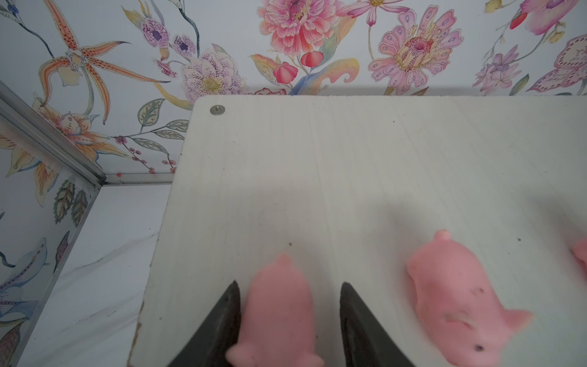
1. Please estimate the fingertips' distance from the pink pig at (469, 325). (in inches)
2.8 inches.
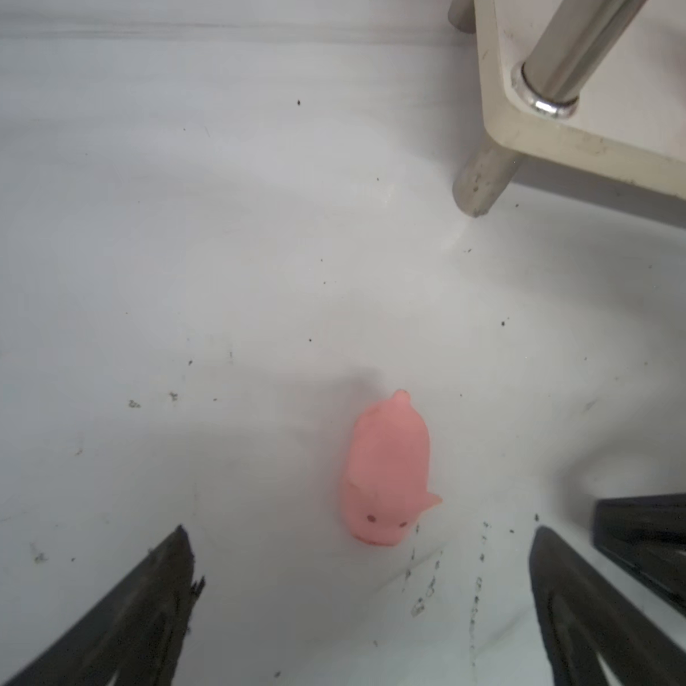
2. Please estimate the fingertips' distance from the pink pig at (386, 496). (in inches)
1.4 inches.
